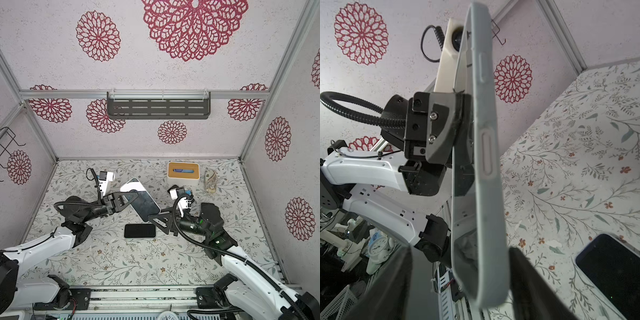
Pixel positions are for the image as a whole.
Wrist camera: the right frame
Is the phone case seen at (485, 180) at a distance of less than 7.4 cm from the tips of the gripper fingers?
Yes
